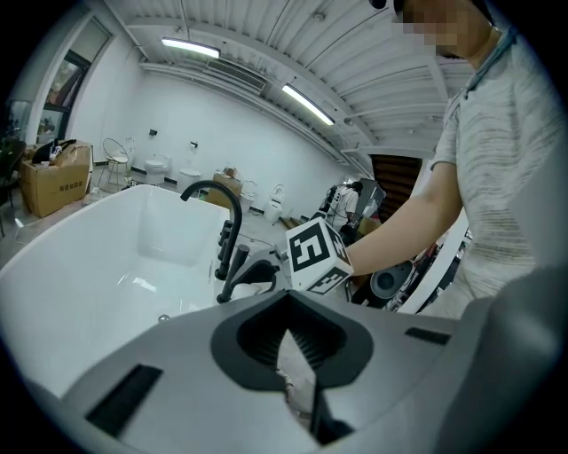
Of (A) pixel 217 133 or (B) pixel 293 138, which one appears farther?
(B) pixel 293 138

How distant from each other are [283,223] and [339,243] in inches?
144.52

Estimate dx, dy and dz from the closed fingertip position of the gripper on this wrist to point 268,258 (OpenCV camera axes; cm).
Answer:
(-3.5, 0.0, 10.8)

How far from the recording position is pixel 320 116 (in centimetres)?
214.7

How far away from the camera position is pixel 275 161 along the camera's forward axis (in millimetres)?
3398

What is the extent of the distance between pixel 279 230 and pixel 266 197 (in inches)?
43.49

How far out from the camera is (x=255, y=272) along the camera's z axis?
221mm

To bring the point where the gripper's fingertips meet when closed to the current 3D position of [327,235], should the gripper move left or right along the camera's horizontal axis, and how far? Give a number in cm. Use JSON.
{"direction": "right", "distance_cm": 3.9}

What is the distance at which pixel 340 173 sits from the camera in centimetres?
432.5

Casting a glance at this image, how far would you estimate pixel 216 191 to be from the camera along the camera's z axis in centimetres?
249.7

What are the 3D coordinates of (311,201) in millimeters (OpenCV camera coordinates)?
(868, -816, 4334)

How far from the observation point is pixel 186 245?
918 mm

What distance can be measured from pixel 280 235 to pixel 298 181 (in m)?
1.90

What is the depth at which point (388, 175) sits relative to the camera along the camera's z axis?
2.90 metres

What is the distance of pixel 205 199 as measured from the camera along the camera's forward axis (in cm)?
248.4

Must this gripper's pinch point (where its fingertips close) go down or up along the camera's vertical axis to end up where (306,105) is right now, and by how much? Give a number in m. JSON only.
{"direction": "up", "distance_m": 2.295}

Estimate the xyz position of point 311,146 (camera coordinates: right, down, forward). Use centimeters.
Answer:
(77.9, -236.5, 359.6)

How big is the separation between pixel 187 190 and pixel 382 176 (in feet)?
13.90

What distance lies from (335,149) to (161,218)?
4.32 metres

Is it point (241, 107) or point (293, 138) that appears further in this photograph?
point (293, 138)

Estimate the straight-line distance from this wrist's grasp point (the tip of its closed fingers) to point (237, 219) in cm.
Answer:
32.4

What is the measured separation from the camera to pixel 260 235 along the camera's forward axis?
2430mm

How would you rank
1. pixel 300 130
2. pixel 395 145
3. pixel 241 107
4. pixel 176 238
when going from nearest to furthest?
pixel 176 238 → pixel 395 145 → pixel 241 107 → pixel 300 130

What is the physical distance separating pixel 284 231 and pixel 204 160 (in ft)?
8.55

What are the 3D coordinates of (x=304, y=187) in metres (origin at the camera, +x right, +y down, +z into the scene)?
(0.623, -1.206, 4.036)

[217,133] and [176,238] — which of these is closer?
[176,238]

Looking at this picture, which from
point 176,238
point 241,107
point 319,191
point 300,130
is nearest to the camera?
point 176,238
